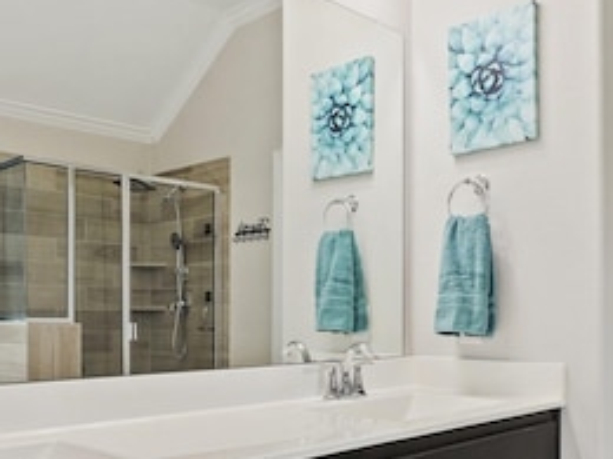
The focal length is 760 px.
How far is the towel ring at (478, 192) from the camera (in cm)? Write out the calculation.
Edge pixels: (444, 199), (489, 199)
Actual size ≈ 13.4 cm
Size in pixels = 489 - 444 = 45 px
Depth = focal length * actual size / size in pixels = 760 * 13.4 / 45 = 226.3 cm
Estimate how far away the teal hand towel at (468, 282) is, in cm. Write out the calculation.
Edge pixels: (470, 214), (463, 337)
Actual size ≈ 35.4 cm
Size in pixels = sqrt((470 - 463)^2 + (337 - 214)^2) = 123 px
Depth = focal length * actual size / size in pixels = 760 * 35.4 / 123 = 218.7 cm
